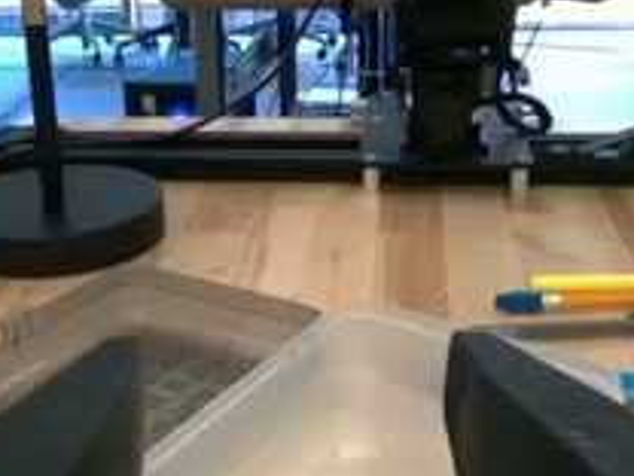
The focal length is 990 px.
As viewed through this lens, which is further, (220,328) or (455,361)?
(220,328)

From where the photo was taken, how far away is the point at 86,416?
82mm

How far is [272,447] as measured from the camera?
410 mm

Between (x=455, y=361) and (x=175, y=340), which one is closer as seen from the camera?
(x=455, y=361)

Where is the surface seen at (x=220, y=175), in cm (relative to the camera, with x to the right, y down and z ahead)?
(-7.8, -5.0, 77.9)

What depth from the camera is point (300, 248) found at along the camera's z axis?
0.643 m

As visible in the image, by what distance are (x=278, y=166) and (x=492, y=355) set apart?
676 millimetres

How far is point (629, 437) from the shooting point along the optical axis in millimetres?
82

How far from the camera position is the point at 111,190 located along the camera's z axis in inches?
26.72

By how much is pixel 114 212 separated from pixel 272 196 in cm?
13.7

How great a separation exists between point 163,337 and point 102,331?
3.2 centimetres

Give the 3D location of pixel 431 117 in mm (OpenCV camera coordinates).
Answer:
(83, -90, 747)

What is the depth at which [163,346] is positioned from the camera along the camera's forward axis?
50.3 cm

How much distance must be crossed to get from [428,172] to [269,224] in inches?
5.41

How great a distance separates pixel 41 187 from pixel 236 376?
0.253m

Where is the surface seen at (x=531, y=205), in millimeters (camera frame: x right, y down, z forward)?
(148, -23, 711)

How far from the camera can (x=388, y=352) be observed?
463mm

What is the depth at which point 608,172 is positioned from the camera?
0.746 metres

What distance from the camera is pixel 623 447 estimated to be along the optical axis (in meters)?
0.080

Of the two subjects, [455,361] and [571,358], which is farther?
[571,358]

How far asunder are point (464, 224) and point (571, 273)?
0.320ft
